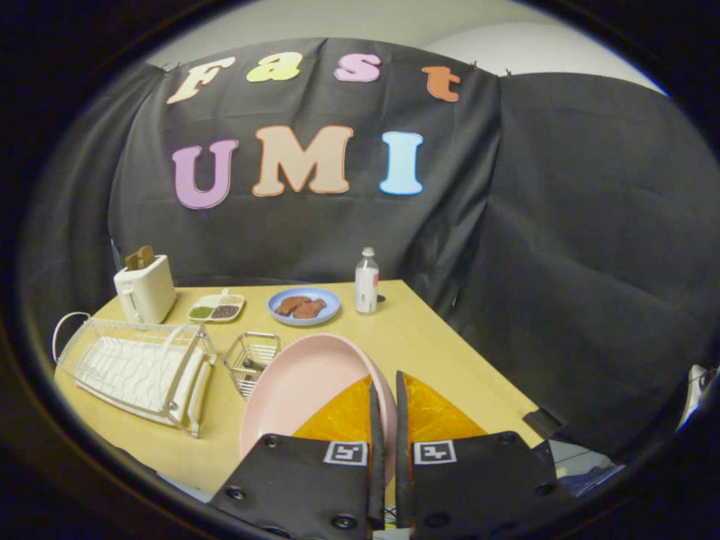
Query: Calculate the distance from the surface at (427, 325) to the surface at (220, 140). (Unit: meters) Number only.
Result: 1.071
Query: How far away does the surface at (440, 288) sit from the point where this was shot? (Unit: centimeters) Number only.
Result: 104.4
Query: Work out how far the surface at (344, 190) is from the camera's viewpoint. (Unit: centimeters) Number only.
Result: 89.8
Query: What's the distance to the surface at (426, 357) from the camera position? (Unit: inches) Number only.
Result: 20.0
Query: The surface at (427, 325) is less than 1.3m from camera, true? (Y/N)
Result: Y
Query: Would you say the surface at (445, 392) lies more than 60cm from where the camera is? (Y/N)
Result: N
